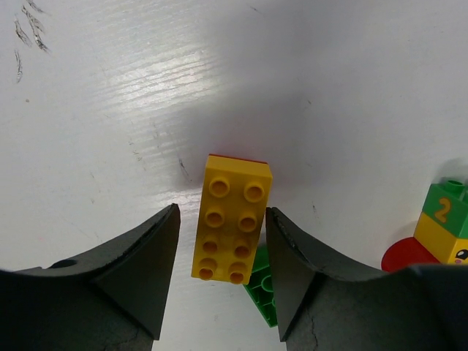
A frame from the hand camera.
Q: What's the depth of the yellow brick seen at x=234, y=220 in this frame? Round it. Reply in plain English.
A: The yellow brick seen at x=234, y=220 lies at roughly 14 centimeters from the camera.
